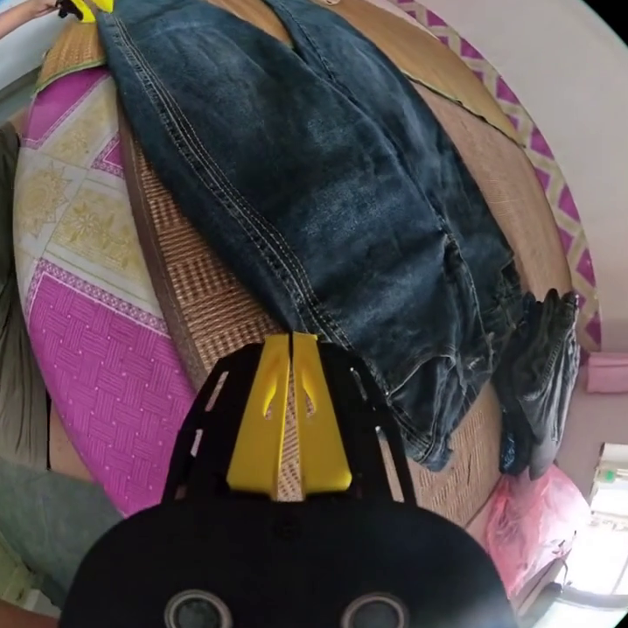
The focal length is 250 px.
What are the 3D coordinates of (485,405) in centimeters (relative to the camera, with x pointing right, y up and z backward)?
(29.1, -14.5, -34.2)

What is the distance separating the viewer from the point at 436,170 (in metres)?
0.32

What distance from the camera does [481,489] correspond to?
0.34 m

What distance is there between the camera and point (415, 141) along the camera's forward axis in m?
0.29

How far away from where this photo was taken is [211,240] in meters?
0.17

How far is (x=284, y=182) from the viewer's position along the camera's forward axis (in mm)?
189

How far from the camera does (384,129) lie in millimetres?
263

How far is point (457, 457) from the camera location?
11.88 inches

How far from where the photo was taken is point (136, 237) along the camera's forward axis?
15.5cm

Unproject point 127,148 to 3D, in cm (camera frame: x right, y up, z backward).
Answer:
(-16.1, 15.3, -15.4)

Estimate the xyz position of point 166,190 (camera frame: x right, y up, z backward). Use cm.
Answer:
(-11.4, 10.1, -16.3)

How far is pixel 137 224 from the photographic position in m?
0.15
